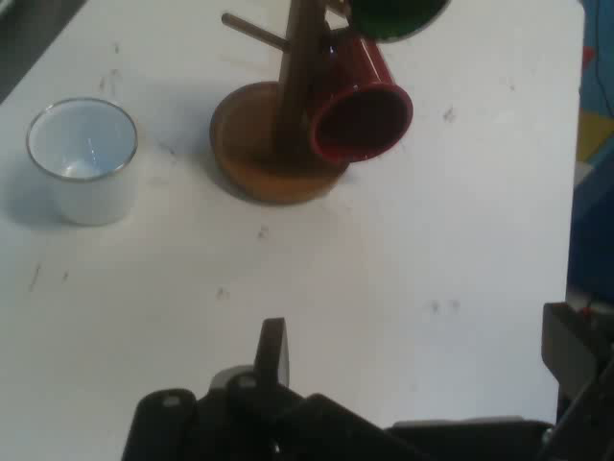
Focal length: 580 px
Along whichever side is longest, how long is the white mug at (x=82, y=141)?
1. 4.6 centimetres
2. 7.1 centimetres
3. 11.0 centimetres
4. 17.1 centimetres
3
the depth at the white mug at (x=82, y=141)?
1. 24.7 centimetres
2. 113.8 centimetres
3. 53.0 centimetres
3
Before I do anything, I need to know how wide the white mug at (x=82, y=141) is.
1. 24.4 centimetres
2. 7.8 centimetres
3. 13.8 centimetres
2
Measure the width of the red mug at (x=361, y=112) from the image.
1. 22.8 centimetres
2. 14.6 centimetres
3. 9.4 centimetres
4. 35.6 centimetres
3
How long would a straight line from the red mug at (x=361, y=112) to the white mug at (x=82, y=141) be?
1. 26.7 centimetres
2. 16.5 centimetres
1
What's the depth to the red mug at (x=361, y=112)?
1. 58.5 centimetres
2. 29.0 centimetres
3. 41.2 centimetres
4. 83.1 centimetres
1
